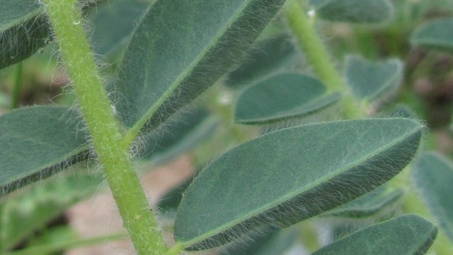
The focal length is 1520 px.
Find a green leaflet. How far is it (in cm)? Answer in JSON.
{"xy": [291, 177], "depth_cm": 14.6}
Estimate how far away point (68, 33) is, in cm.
15.0
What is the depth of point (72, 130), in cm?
15.9
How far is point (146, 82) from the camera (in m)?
0.155
